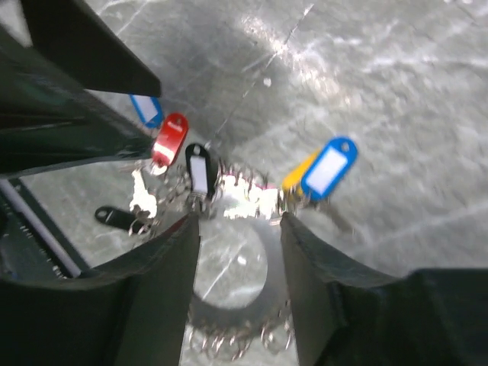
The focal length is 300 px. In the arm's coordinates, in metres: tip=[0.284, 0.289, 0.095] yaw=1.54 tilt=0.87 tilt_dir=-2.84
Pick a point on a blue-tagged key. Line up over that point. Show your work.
Blue-tagged key: pixel (336, 158)
Spot straight below the gripper: (284, 198)
Error right in the image ≈ 0.038 m
Error up in the image ≈ 0.031 m
Image right, in the arm's axes = (cos(yaw), sin(yaw)) = (cos(1.54), sin(1.54)) = (0.031, 1.000)
Image up, in the arm's axes = (-sin(yaw), cos(yaw)) = (-1.000, 0.031)
Move = error right × image right + error up × image up = 0.038 × (0.031, 1.000) + 0.031 × (-1.000, 0.031) = (-0.030, 0.039) m
Goal = tip + move = (0.284, 0.289) + (-0.030, 0.039) = (0.254, 0.328) m
Length of the move = √((-0.030)² + 0.039²) = 0.049 m
Lined up before the move (within 0.02 m)? 0.049 ≥ 0.02, so no
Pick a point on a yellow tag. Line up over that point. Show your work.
Yellow tag: pixel (292, 181)
Spot straight below the gripper: (284, 198)
Error right in the image ≈ 0.006 m
Error up in the image ≈ 0.014 m
Image right, in the arm's axes = (cos(yaw), sin(yaw)) = (cos(1.54), sin(1.54)) = (0.031, 1.000)
Image up, in the arm's axes = (-sin(yaw), cos(yaw)) = (-1.000, 0.031)
Move = error right × image right + error up × image up = 0.006 × (0.031, 1.000) + 0.014 × (-1.000, 0.031) = (-0.014, 0.006) m
Goal = tip + move = (0.284, 0.289) + (-0.014, 0.006) = (0.270, 0.295) m
Length of the move = √((-0.014)² + 0.006²) = 0.015 m
Lined up before the move (within 0.02 m)? 0.015 < 0.02, so yes
